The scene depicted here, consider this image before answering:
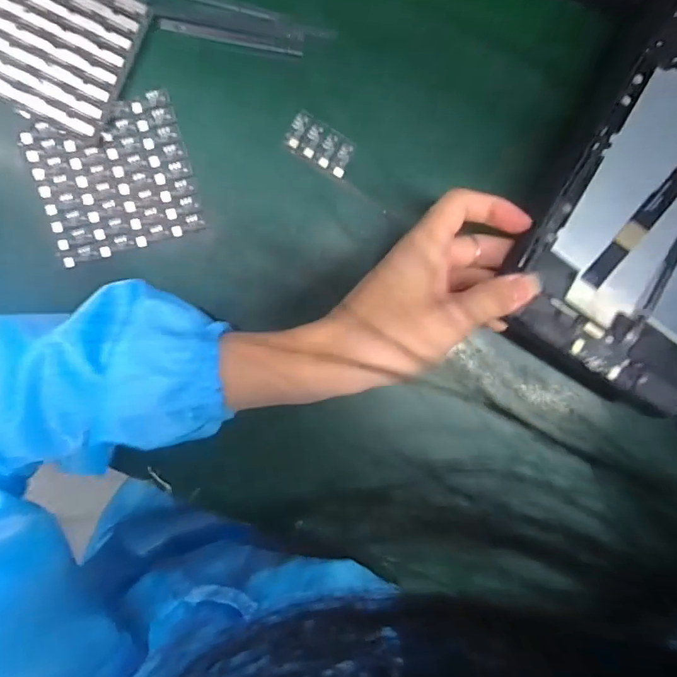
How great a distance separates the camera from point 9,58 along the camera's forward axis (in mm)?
310

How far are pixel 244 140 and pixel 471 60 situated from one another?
6.72 inches

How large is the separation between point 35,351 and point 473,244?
24.9 cm

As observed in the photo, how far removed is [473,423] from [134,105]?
0.33m

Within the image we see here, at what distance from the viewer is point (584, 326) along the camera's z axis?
0.29 m

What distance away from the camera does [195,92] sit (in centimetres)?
32.4

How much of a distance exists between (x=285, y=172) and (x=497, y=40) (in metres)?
0.18

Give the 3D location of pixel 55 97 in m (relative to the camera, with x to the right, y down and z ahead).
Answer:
(-0.186, -0.158, 0.315)

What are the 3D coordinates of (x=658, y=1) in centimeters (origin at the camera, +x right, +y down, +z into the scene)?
(20.4, -21.5, 30.6)

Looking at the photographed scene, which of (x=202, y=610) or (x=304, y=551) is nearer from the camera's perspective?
(x=202, y=610)

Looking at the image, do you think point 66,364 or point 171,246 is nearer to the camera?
point 66,364

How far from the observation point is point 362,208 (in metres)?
0.33

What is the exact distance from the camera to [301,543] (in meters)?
0.35

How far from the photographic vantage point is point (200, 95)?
1.064 ft

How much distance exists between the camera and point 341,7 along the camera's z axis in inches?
13.43

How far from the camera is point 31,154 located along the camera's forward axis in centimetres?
32.0

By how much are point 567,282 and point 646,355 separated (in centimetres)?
7.6

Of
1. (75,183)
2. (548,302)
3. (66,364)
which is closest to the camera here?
(66,364)

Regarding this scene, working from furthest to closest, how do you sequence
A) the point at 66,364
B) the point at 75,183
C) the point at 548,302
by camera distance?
the point at 75,183
the point at 548,302
the point at 66,364

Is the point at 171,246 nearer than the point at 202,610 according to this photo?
No

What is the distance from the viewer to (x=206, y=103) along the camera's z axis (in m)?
0.33

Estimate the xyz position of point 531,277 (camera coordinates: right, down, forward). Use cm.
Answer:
(11.1, -3.5, 27.5)
